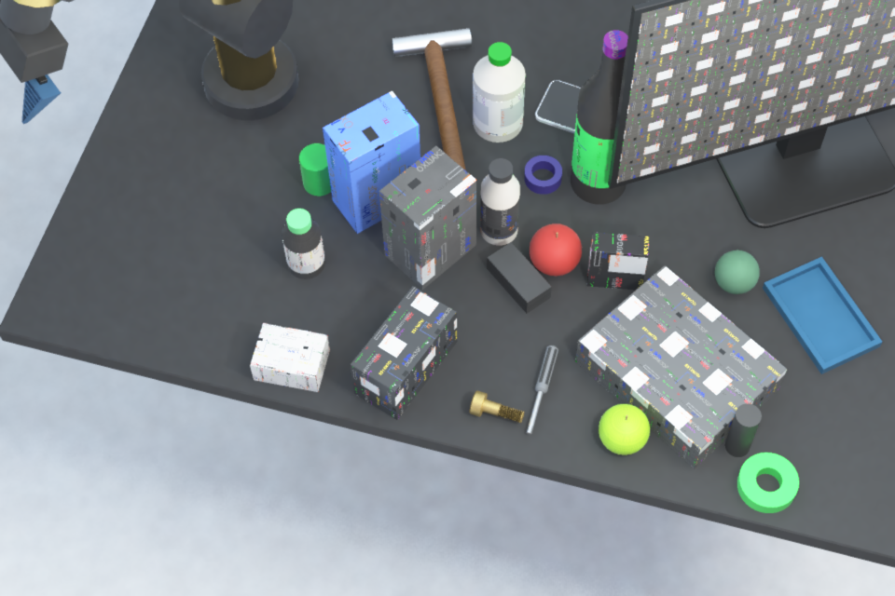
[INFO] distance between the bottle near <303, 245> and the cylinder near <315, 169>: 0.4 feet.
[INFO] the point at <746, 543> ↔ the box near <404, 352> distance: 3.2 feet.
[INFO] depth reading for the bottle near <303, 245>: 6.6 feet.
[INFO] the point at <138, 19> or the cylinder near <315, 169> farther away: The point at <138, 19>.
[INFO] camera-to-point at <334, 169> distance: 6.7 feet.
[INFO] distance from the point at <765, 128> to the point at <826, 41>: 0.5 feet.
[INFO] the box near <404, 352> distance from lens: 6.3 feet.
